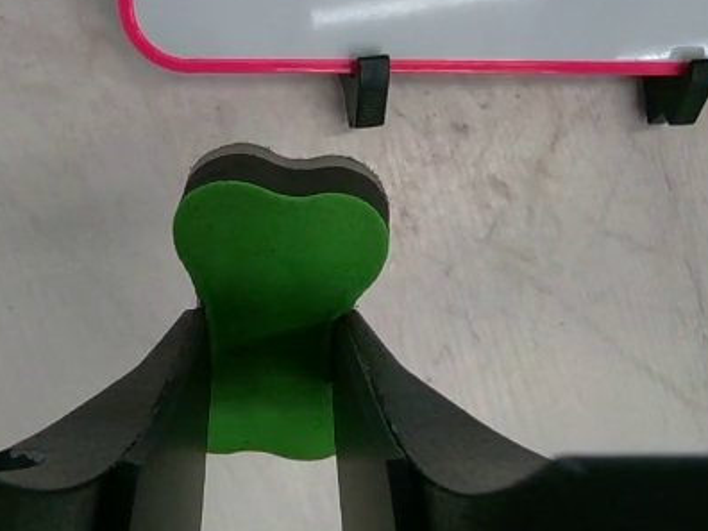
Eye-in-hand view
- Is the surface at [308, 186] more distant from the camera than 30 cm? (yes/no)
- no
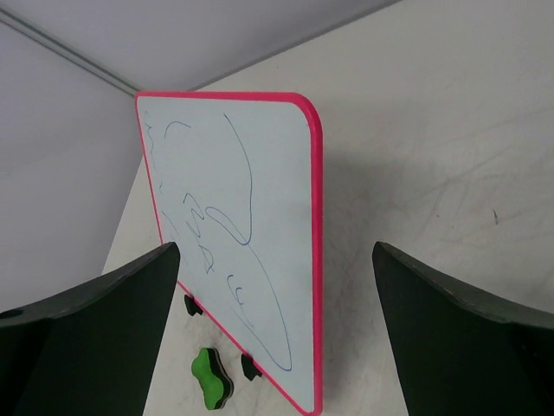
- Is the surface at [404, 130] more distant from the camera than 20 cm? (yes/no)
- yes
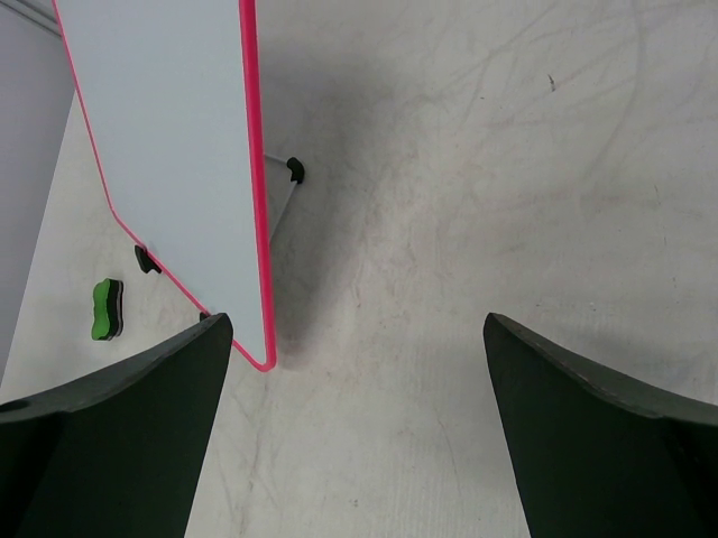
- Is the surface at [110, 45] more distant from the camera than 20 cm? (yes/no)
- yes
